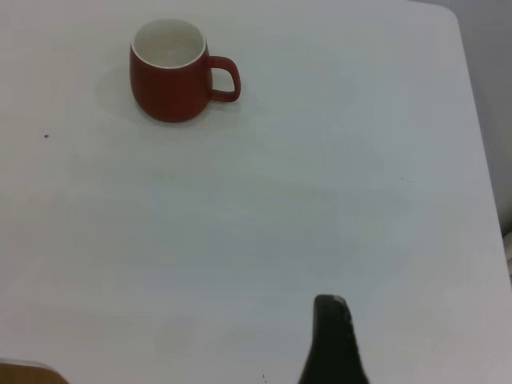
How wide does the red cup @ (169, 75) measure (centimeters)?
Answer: Side to side, the width of the red cup @ (169, 75) is about 9.7 cm.
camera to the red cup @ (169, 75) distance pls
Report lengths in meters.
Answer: Along the camera's viewing axis, the red cup @ (169, 75) is 0.514 m out.
